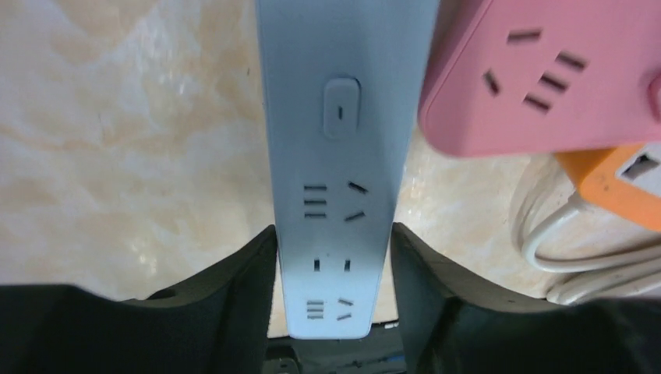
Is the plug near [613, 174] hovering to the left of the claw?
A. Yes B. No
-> B
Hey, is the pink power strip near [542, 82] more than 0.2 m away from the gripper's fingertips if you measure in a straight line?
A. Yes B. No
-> B
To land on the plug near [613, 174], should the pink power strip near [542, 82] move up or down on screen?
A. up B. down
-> B
